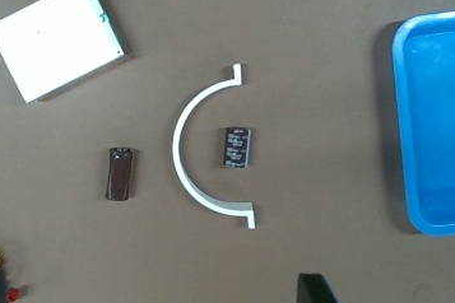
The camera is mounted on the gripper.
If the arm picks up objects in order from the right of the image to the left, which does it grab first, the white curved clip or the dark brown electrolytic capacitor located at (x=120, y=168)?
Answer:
The white curved clip.
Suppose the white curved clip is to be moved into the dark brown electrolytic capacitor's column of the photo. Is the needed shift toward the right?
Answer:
No.
